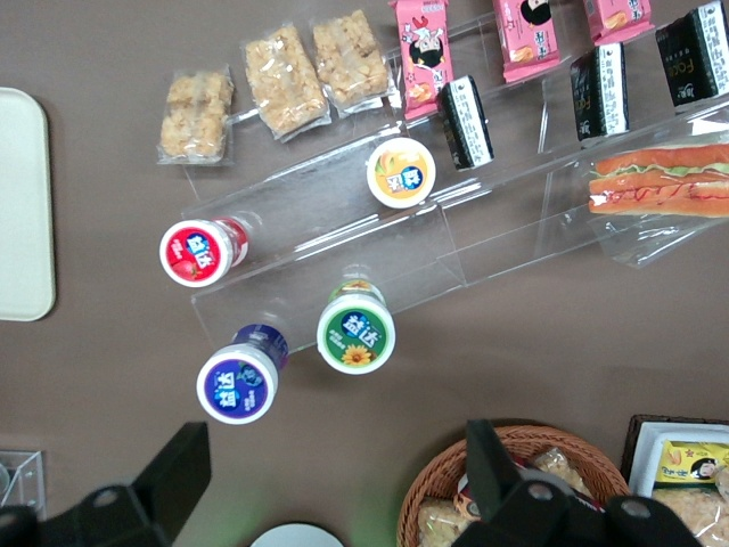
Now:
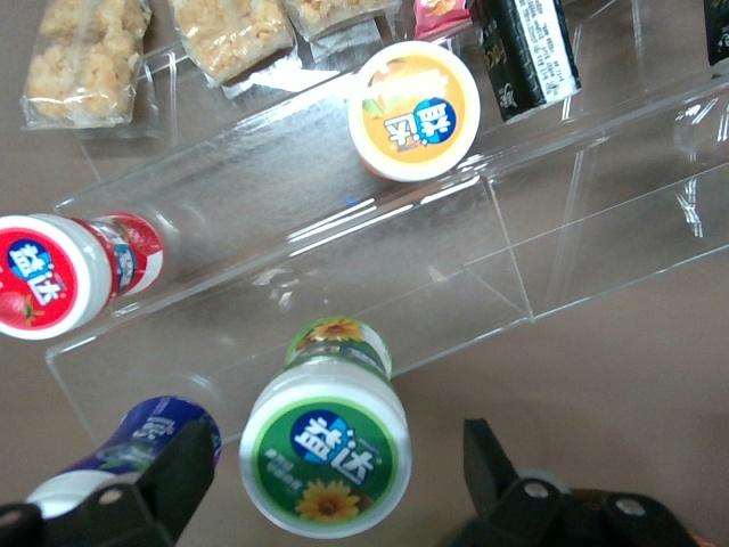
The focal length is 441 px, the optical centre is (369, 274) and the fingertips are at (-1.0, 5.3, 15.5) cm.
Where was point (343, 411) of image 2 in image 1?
[365, 312]
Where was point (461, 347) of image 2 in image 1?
[425, 300]
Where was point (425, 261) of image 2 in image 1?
[406, 251]
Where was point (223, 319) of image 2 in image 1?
[292, 281]
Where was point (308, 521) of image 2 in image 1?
[347, 364]
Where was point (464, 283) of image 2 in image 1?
[427, 263]
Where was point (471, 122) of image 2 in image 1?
[430, 179]
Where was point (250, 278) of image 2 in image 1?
[308, 258]
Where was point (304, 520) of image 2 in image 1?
[345, 364]
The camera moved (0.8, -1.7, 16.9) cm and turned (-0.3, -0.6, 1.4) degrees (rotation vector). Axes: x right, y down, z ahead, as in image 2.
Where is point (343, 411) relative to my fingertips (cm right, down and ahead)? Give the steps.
Match in image 1: (365, 312)
Lens distortion: small
With the camera's turn undone = (365, 312) rotated by (0.3, 0.6, -1.4) degrees = (371, 310)
Shift in y = 310 - 411 = -101 px
Pixels from centre = 310 - 274 = 36 px
Depth = (focal length × move down - pixels from centre × move ahead) / shift = (441 × (-1.7) - 36 × 16.9) / (-101) = (-749.7 - 608.4) / (-101) = -1358.1 / (-101) = 13.4 cm
Right of the camera = (x - centre x) × depth / focal length = (343 - 369) × 13.4 / 441 = -0.8 cm
Down from the camera = (y - centre y) × depth / focal length = (411 - 274) × 13.4 / 441 = 4.2 cm
From the fingertips = (right, down, depth) - fingertips = (-0.8, 4.2, 13.4) - (-1.0, 5.3, 15.5) = (0.2, -1.1, -2.1) cm
Between the fingers? maybe
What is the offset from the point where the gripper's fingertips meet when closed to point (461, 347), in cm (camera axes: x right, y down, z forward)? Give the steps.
Match in image 1: (425, 300)
Lens distortion: small
With the camera's turn undone = (425, 300) rotated by (0.3, 0.6, -1.4) degrees = (430, 296)
Shift in y = 296 - 347 = -51 px
Pixels from centre = 296 - 274 = 22 px
Depth = (focal length × move down - pixels from centre × move ahead) / shift = (441 × (-1.7) - 22 × 16.9) / (-51) = (-749.7 - 371.8) / (-51) = -1121.5 / (-51) = 22.0 cm
Right of the camera = (x - centre x) × depth / focal length = (461 - 369) × 22.0 / 441 = 4.6 cm
Down from the camera = (y - centre y) × depth / focal length = (347 - 274) × 22.0 / 441 = 3.6 cm
From the fingertips = (right, down, depth) - fingertips = (4.6, 3.6, 22.0) - (-1.0, 5.3, 15.5) = (5.6, -1.7, 6.5) cm
Between the fingers? no
